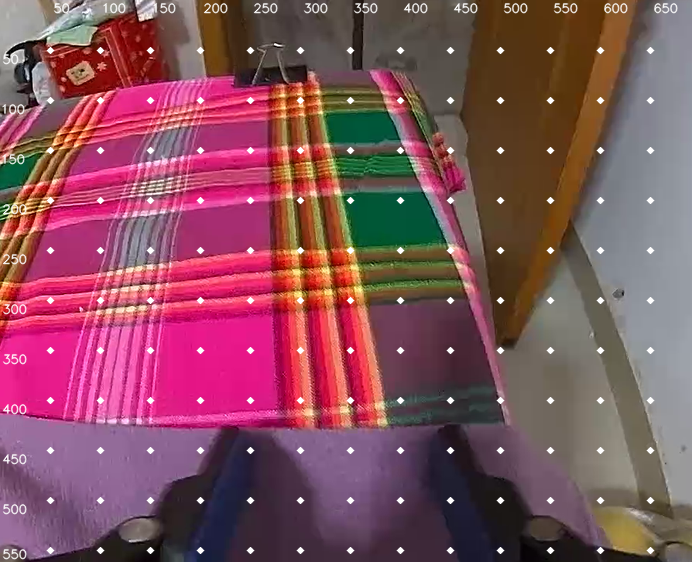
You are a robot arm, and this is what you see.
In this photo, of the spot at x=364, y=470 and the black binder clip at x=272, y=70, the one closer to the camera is the spot at x=364, y=470.
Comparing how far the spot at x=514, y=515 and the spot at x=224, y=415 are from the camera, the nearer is the spot at x=514, y=515.
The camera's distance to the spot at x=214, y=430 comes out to 5 inches.
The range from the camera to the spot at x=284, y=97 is 10 inches.
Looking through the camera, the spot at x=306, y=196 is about 8 inches away.
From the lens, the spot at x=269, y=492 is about 4 inches away.
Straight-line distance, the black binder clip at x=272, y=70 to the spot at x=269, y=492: 10 inches.
